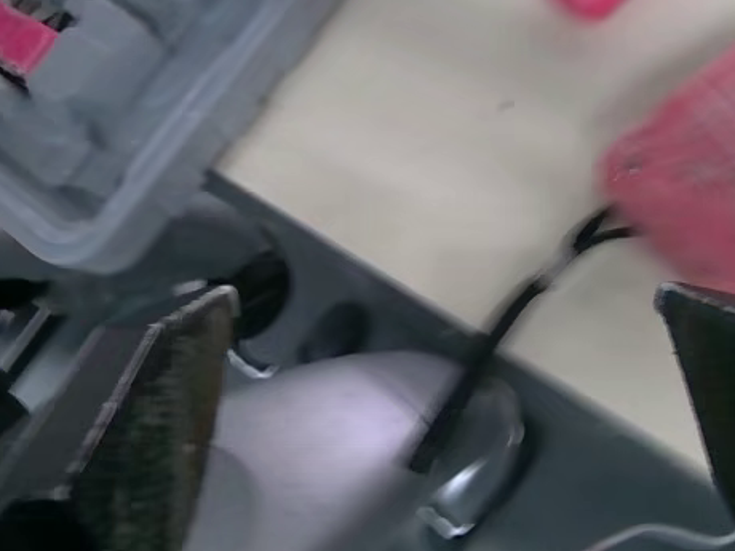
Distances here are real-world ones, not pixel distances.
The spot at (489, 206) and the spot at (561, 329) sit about 34 mm from each other.
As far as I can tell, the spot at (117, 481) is 63 mm from the camera.
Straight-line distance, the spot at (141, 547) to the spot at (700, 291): 88 mm.
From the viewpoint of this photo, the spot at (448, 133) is 159 mm away.
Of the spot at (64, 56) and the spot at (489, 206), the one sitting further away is the spot at (64, 56).
